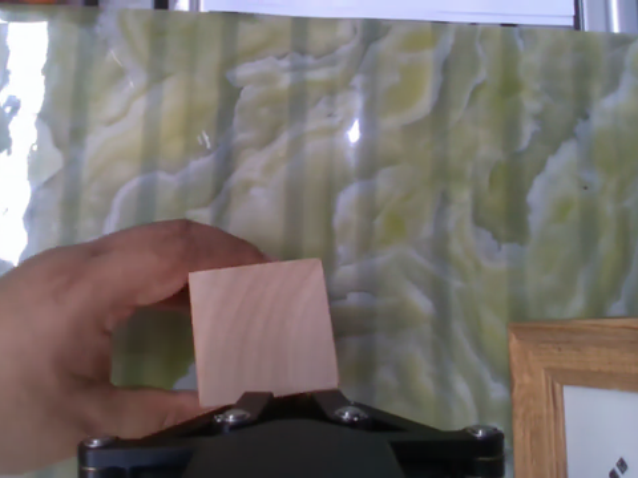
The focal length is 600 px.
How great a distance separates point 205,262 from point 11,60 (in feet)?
0.698

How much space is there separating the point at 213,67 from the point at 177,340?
0.499ft

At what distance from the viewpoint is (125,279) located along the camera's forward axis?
0.652ft

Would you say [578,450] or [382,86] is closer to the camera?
[578,450]

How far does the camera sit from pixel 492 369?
0.315 metres

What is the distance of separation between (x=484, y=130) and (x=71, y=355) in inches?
9.60

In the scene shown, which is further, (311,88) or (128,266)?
(311,88)

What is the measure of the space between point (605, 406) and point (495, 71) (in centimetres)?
18.6

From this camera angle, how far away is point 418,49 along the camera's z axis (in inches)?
13.46

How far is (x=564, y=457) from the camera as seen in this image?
0.280 meters

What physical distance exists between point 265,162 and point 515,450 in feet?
0.644

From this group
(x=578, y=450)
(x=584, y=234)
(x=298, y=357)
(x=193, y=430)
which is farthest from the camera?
(x=584, y=234)

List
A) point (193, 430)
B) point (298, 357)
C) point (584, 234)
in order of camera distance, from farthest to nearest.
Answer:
point (584, 234) → point (298, 357) → point (193, 430)

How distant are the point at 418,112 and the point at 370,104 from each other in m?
0.027

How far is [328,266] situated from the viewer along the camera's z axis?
32.0cm

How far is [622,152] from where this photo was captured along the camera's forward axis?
0.337m

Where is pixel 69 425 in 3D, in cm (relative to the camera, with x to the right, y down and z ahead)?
(-7.9, 5.9, 19.1)

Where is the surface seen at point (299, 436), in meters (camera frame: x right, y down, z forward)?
(-0.004, 0.038, 0.115)

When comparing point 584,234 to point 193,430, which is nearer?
point 193,430

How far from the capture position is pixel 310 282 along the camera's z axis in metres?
0.191

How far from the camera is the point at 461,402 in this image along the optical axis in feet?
1.022

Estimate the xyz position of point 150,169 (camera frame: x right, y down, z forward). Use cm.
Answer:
(-9.2, -3.8, 32.5)

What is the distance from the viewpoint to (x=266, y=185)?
0.326 metres
